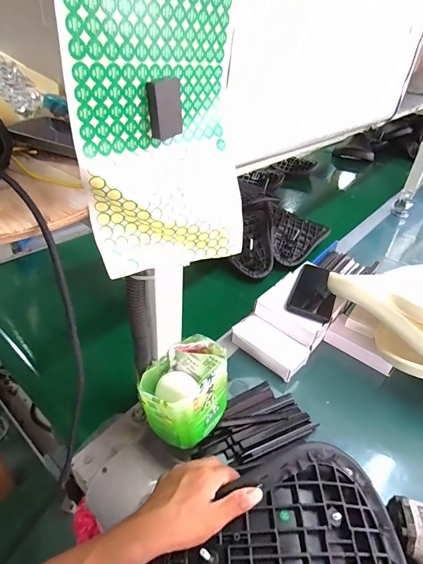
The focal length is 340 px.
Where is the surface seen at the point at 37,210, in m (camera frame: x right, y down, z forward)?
(-0.129, -0.053, 0.254)

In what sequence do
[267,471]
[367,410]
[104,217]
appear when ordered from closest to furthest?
[104,217] < [267,471] < [367,410]

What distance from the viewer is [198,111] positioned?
29.1 cm

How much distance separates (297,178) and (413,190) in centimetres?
46.5

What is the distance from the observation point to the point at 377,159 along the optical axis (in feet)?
7.667

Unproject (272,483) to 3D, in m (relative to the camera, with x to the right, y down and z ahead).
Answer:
(0.065, 0.215, 0.365)

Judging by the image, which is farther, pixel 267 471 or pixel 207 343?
pixel 207 343

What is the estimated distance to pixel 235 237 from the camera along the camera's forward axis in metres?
0.349

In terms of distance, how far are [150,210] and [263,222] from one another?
663 millimetres

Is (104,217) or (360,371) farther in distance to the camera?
(360,371)

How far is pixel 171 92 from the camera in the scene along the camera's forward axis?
25.2 cm

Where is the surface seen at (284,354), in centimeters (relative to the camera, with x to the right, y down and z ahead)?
(12.4, 12.3, 58.2)

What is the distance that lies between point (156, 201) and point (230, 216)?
0.080 metres

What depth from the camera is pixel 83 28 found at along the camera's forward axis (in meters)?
0.199

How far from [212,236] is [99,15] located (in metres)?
0.188

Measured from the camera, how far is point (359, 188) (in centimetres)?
249.3

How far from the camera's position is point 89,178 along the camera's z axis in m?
0.243

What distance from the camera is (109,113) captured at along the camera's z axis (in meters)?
0.234

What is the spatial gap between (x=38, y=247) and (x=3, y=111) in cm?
49.3

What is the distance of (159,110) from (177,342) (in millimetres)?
274

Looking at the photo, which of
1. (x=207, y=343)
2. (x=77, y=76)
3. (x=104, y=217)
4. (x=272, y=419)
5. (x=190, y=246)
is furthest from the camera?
(x=272, y=419)

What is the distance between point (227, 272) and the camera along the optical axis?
815mm

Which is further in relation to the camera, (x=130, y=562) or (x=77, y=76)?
(x=130, y=562)
